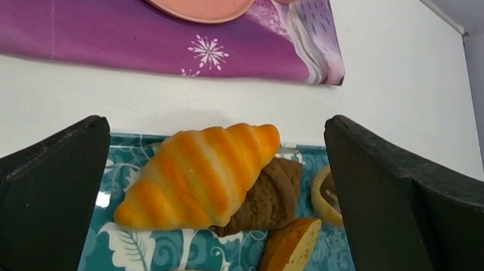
**Question:** Which way, and how far, should the hand shift sideways to be centered on the tray near <121, 263>?
A. right: 7.8 cm
B. left: 7.8 cm
**Answer:** B

**Question:** Which way, and how far, should the hand shift sideways to be centered on the bread near <291, 244>?
A. left: 6.0 cm
B. right: 6.0 cm
**Answer:** B

